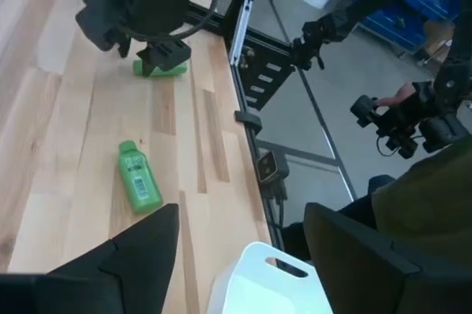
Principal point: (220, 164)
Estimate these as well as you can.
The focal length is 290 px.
Output the position of the green mini bottle minus the position of the fingertips, along camera axes x right, y down, z forward, in cm.
(-10.6, 1.2, 25.3)

